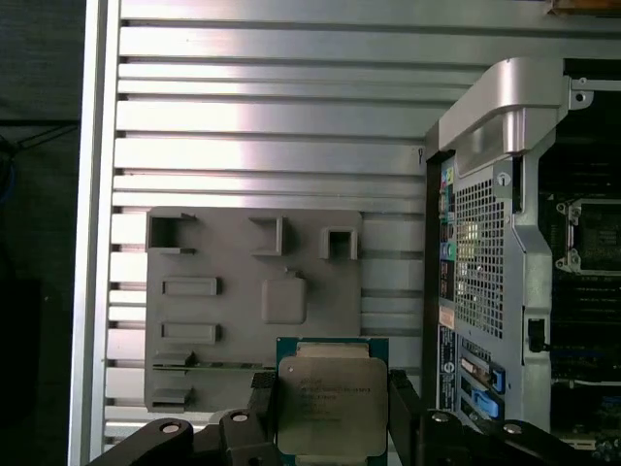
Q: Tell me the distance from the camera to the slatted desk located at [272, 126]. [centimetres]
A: about 40.4 centimeters
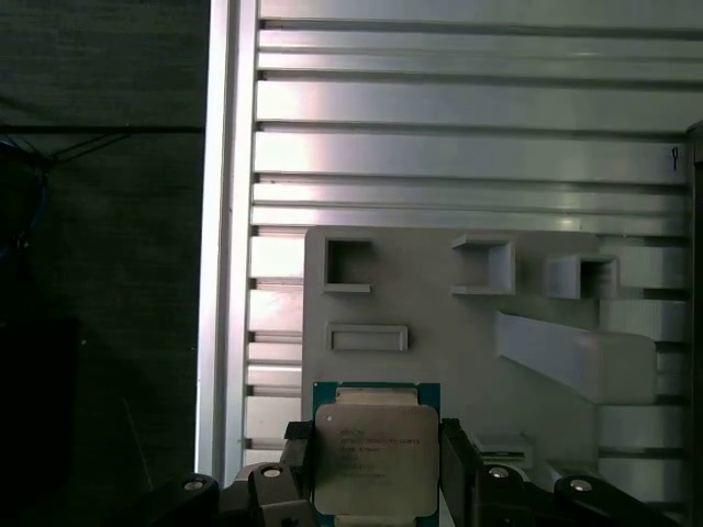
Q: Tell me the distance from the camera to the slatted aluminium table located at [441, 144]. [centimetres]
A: about 33.0 centimeters
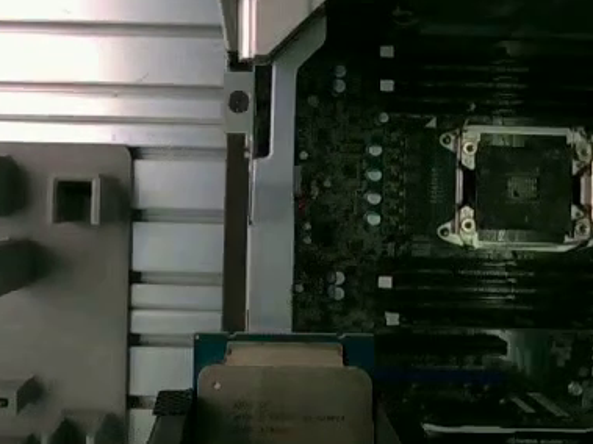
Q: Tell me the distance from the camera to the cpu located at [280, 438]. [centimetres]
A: about 15.4 centimeters
